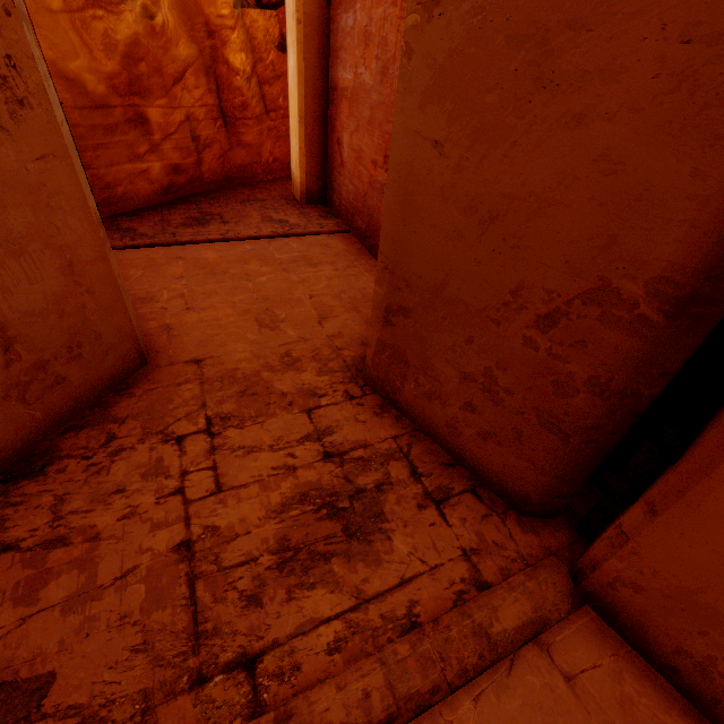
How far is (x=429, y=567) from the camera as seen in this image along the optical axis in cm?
259

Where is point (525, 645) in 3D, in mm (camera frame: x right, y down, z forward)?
(1027, 1781, 2275)

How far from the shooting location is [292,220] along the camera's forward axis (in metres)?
8.02

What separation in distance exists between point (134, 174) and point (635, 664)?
32.8 feet

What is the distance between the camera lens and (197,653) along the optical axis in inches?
83.1

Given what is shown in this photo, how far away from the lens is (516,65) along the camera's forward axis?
185 centimetres

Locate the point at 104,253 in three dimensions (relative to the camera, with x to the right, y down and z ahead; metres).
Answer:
(-2.26, -0.95, 3.19)

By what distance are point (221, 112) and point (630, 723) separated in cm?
1175

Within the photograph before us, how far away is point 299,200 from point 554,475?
8.60 meters

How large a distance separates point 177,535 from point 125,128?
7.86 metres

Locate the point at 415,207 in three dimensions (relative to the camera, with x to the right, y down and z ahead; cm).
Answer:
(39, -113, 265)

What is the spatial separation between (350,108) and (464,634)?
7.90 meters

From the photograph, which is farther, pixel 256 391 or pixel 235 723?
pixel 256 391

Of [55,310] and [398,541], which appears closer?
[398,541]

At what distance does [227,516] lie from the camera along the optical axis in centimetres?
275

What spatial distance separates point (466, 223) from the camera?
7.81 ft

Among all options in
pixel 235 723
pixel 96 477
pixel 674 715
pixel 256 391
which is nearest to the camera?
pixel 235 723

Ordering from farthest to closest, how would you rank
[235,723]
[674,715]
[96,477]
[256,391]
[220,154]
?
1. [220,154]
2. [256,391]
3. [96,477]
4. [674,715]
5. [235,723]

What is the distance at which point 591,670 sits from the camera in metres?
2.21

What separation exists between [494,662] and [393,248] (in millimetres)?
2907

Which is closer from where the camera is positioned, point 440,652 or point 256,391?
point 440,652

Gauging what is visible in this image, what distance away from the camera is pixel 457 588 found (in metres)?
2.50

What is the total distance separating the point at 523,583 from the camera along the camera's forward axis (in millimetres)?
2529
